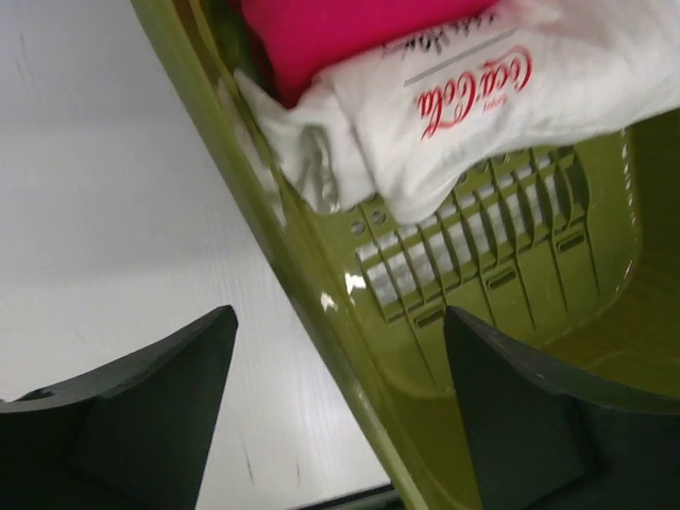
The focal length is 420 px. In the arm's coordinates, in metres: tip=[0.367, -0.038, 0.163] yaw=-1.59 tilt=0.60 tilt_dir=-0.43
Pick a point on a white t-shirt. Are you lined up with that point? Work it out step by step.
White t-shirt: pixel (478, 118)
Spot straight below the gripper: (339, 312)
Gap right in the picture ≈ 0.079 m
Gap up in the picture ≈ 0.065 m
Picture right, in the arm's axes = (cos(yaw), sin(yaw)) = (cos(-1.59), sin(-1.59)) = (-0.019, -1.000)
Picture up, in the arm's axes = (-sin(yaw), cos(yaw)) = (1.000, -0.019)
Move = gap right × picture right + gap up × picture up = 0.079 × (-0.019, -1.000) + 0.065 × (1.000, -0.019) = (0.063, -0.080) m
Target = tip + move = (0.367, -0.038) + (0.063, -0.080) = (0.430, -0.118) m
Length of the move = √(0.063² + (-0.080)²) = 0.102 m
Lined up (within 0.02 m)? 0.102 ≥ 0.02, so no
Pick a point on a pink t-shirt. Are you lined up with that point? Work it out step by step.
Pink t-shirt: pixel (340, 32)
Spot straight below the gripper: (339, 312)
Gap right in the picture ≈ 0.016 m
Gap up in the picture ≈ 0.099 m
Picture right, in the arm's axes = (cos(yaw), sin(yaw)) = (cos(-1.59), sin(-1.59)) = (-0.019, -1.000)
Picture up, in the arm's axes = (-sin(yaw), cos(yaw)) = (1.000, -0.019)
Move = gap right × picture right + gap up × picture up = 0.016 × (-0.019, -1.000) + 0.099 × (1.000, -0.019) = (0.099, -0.018) m
Target = tip + move = (0.367, -0.038) + (0.099, -0.018) = (0.466, -0.056) m
Length of the move = √(0.099² + (-0.018)²) = 0.101 m
Lined up (within 0.02 m)? 0.101 ≥ 0.02, so no
